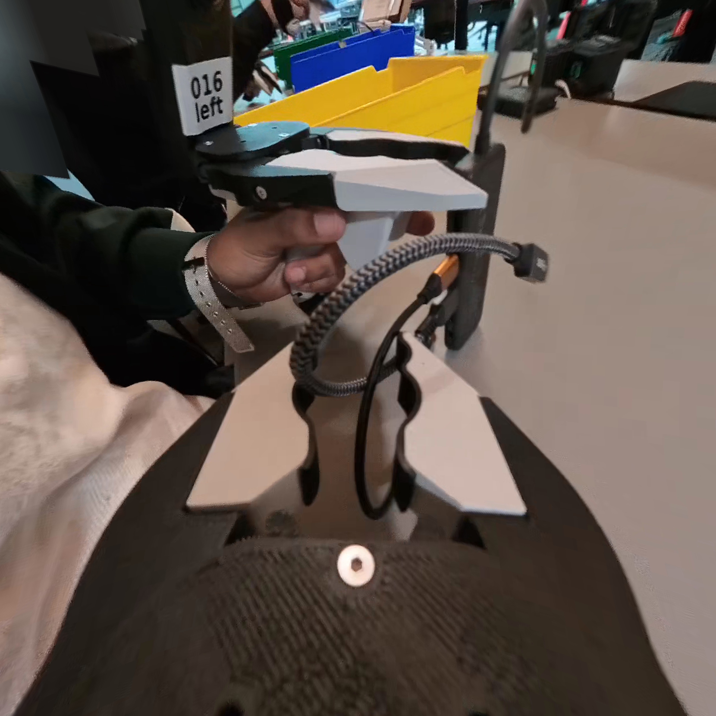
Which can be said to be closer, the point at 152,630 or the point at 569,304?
the point at 152,630

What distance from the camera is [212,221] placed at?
3.045ft

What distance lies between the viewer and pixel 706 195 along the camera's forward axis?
10.50 inches

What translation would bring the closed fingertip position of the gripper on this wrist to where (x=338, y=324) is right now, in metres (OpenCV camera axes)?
(-0.017, -0.015, 0.112)

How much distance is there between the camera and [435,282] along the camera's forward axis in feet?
0.495

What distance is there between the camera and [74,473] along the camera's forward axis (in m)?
0.157

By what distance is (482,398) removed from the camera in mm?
92

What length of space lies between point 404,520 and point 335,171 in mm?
172

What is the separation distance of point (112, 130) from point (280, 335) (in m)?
0.841

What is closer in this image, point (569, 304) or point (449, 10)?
point (569, 304)

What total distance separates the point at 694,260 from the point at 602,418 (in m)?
0.165

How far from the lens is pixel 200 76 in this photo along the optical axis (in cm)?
15.4

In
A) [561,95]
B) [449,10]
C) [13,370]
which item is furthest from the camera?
[449,10]

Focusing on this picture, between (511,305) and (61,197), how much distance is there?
397 mm

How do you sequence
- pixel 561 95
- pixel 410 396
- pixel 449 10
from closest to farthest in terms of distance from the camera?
pixel 410 396
pixel 561 95
pixel 449 10

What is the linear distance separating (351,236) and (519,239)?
0.203 m

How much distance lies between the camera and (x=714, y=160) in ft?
0.976

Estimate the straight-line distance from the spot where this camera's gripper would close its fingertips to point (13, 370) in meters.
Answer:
0.180

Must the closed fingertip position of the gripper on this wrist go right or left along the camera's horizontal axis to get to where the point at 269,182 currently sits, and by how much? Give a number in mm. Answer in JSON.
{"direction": "left", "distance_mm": 41}

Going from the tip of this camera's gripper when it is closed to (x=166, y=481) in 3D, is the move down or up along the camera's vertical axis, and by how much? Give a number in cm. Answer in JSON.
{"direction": "down", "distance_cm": 4.2}

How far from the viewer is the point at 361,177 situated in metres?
0.130

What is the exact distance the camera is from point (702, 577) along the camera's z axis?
0.122m

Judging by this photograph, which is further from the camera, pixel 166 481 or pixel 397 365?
pixel 397 365

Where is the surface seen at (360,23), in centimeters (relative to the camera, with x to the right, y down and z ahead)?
(0.9, -106.9, 96.0)

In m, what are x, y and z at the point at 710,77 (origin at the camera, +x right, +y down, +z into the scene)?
(0.495, -0.395, 0.422)

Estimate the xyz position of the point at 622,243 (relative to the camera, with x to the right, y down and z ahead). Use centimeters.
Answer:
(22.2, -9.6, 25.2)

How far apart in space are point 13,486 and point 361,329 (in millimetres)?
214
